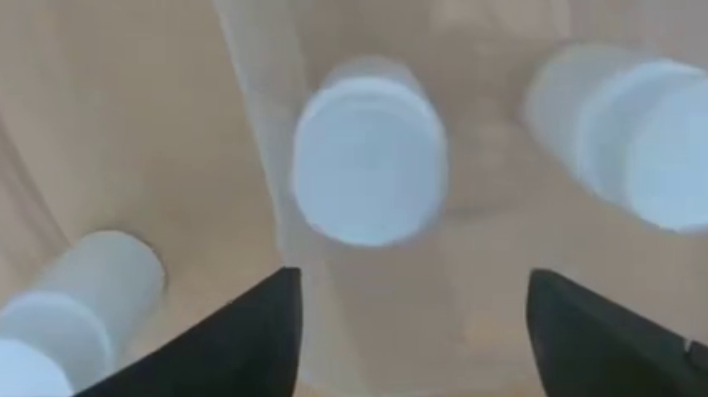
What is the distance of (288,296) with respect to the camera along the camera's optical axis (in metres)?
0.089

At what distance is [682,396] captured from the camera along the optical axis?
0.060 metres

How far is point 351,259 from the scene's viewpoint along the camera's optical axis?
209 mm

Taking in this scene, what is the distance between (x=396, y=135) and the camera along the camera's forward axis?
113mm

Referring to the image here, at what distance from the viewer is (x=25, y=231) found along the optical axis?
0.213 meters

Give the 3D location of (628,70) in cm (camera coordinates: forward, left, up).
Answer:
(14.2, -7.3, 3.4)

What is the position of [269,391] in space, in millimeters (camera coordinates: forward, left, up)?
(80, 12, -28)

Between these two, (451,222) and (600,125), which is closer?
(600,125)

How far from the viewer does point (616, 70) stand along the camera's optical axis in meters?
0.146

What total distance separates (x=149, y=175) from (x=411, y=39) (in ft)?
0.352

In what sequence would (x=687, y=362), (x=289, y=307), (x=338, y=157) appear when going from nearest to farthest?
(x=687, y=362)
(x=289, y=307)
(x=338, y=157)

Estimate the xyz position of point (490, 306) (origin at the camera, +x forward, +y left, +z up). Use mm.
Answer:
(212, -54, -43)

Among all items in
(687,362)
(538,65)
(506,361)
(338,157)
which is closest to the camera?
(687,362)

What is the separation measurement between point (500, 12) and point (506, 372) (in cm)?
14.3

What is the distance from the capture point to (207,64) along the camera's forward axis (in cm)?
18.5

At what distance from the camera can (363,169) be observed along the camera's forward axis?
0.115 metres

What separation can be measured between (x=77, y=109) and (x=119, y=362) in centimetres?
9.0

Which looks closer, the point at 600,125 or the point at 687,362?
the point at 687,362

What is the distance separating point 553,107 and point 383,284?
92 mm

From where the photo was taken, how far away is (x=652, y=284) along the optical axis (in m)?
0.205

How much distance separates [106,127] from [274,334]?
147mm

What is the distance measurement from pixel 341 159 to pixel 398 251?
0.097 m
